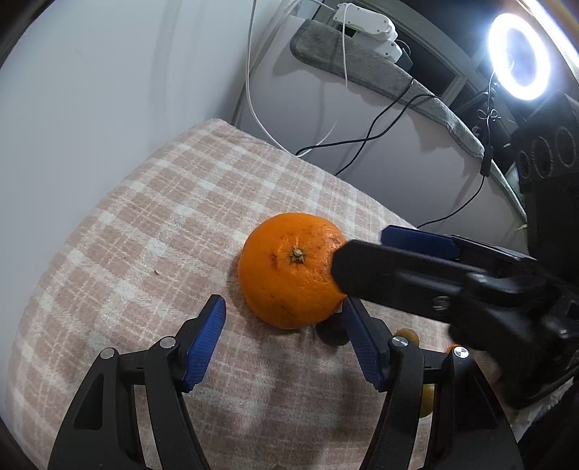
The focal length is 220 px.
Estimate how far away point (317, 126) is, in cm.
37.8
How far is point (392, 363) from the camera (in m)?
0.07
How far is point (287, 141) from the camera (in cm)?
41.4
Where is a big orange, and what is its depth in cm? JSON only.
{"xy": [291, 269], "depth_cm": 11.2}
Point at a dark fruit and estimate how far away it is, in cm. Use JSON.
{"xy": [331, 331], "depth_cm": 14.1}
